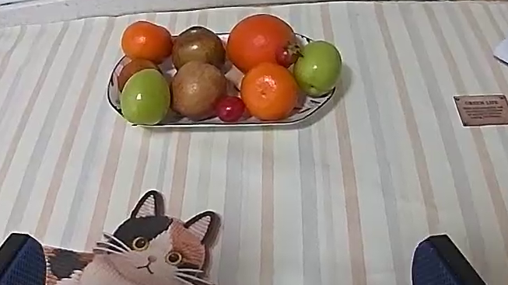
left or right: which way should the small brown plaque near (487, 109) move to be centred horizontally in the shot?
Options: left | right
left
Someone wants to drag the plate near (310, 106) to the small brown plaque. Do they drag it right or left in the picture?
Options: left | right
right
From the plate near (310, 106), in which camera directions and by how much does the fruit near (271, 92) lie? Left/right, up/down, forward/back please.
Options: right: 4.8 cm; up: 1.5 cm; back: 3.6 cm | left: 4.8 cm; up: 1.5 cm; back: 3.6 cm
left: 4.8 cm; up: 1.5 cm; back: 3.6 cm
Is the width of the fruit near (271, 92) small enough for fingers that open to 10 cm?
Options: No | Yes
Yes
